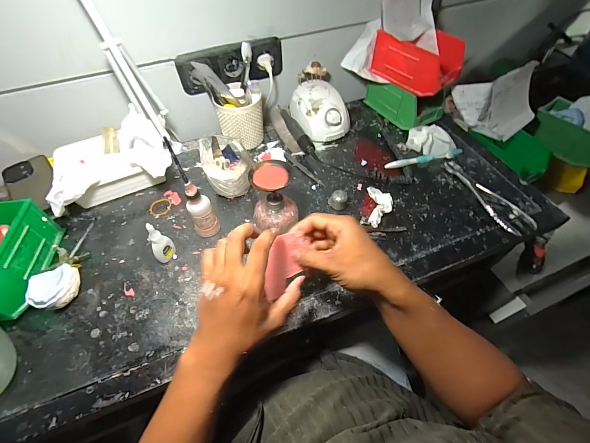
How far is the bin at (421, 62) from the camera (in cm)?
61.7
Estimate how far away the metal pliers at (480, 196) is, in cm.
55.4
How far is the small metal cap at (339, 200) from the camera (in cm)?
53.7
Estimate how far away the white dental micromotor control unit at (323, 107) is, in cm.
66.3
